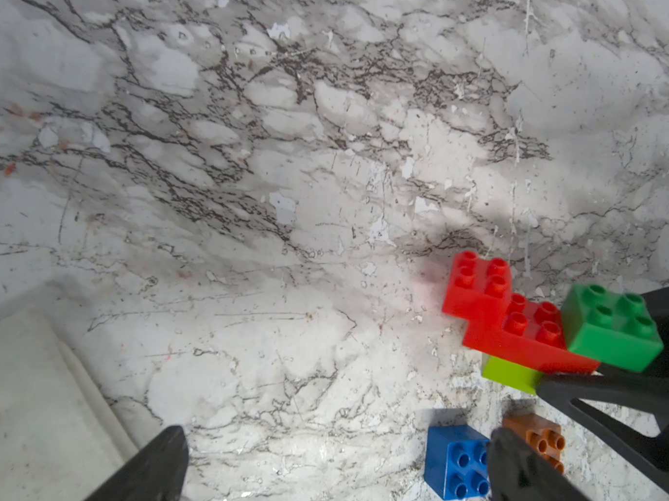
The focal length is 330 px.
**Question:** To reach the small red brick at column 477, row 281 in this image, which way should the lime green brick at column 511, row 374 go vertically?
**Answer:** Up

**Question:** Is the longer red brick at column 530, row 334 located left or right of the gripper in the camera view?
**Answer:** Right

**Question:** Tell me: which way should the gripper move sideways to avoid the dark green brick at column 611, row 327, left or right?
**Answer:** Left

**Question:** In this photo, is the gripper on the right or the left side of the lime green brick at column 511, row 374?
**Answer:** Left

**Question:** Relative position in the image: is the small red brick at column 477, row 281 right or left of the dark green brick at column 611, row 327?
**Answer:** Left

